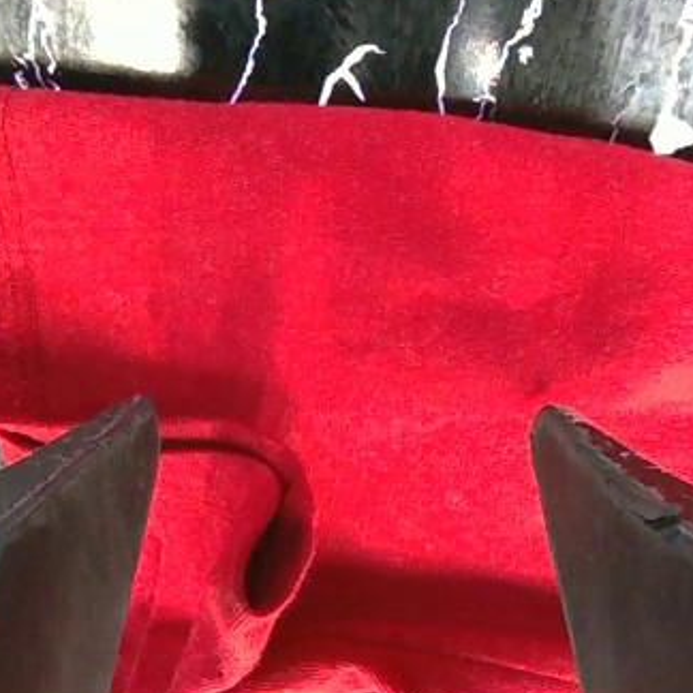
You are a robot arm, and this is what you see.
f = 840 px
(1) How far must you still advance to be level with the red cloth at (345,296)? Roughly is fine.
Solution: 2 cm.
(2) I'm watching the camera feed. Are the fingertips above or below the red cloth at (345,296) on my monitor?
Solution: Below.
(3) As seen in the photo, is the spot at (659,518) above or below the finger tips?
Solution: Below.
